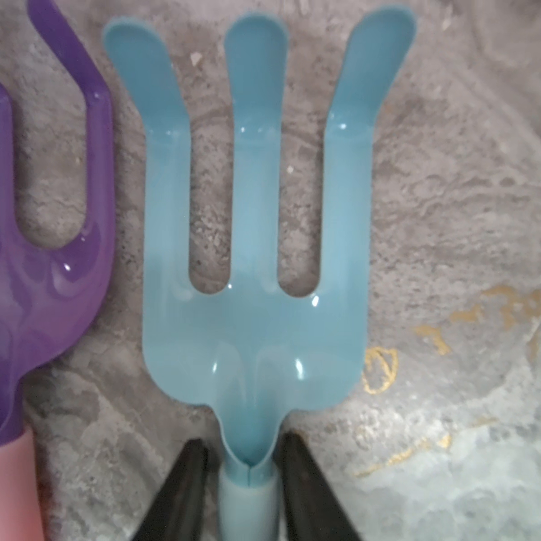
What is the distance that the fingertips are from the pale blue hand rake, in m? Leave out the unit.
0.031
